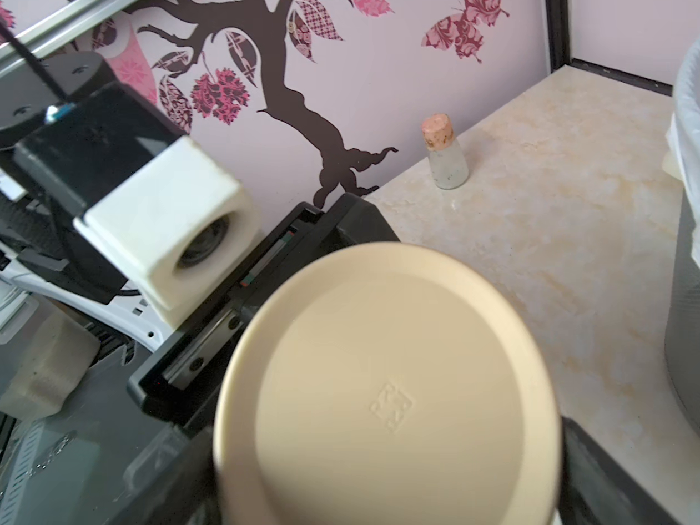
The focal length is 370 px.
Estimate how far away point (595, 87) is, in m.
0.693
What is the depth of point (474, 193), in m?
0.628
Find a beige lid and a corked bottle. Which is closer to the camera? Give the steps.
Beige lid: at (387, 415), depth ~ 9.4 cm
Corked bottle: at (450, 172), depth ~ 63.4 cm
Depths: 9.4 < 63.4
Closer to the camera: beige lid
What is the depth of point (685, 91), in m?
0.197
